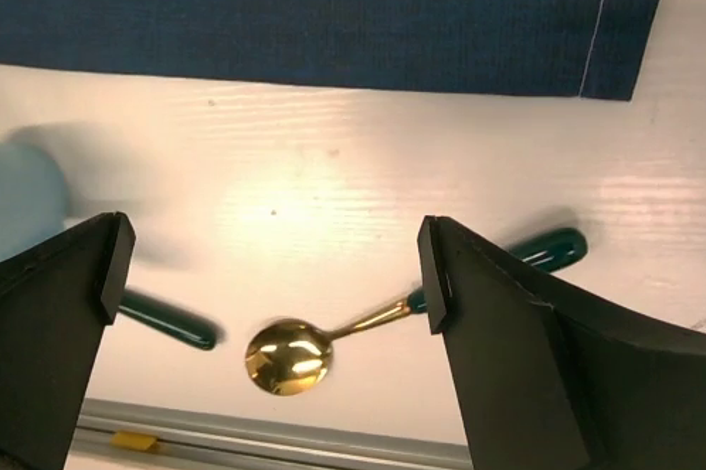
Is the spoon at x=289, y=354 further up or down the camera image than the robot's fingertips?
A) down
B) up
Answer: A)
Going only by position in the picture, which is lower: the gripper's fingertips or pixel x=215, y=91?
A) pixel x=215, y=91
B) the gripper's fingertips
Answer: B)
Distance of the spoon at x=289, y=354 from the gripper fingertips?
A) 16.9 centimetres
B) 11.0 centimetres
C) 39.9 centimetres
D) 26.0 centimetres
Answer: A)
